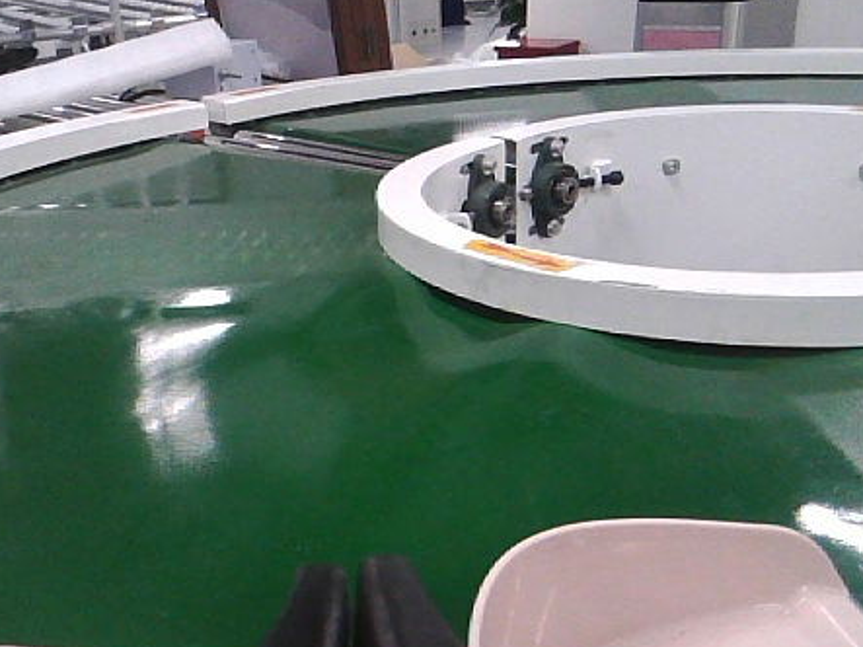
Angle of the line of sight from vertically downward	69 degrees
